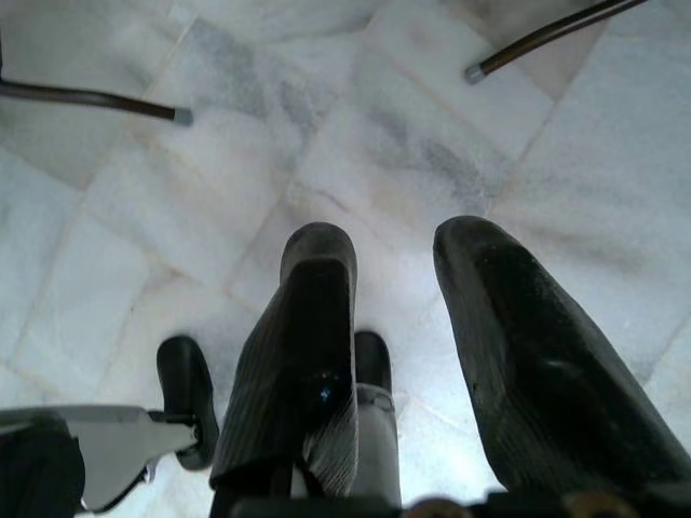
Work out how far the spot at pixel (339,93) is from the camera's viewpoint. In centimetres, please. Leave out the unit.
68.6
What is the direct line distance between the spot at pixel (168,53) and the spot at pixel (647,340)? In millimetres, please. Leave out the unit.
866
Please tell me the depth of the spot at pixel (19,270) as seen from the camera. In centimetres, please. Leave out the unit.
69.0
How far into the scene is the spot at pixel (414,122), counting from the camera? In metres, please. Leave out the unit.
0.674
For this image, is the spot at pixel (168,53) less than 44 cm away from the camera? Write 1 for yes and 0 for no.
0
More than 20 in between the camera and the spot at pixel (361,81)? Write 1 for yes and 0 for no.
1
